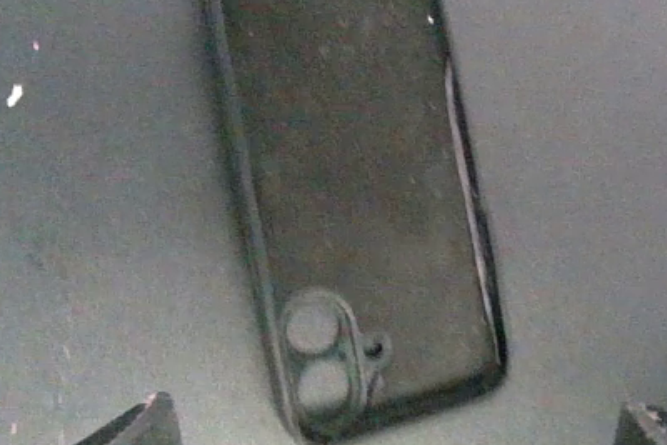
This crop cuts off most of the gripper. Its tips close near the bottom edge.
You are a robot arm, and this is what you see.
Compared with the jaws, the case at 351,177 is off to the left.
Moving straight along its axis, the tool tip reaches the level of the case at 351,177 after 0.11 meters.
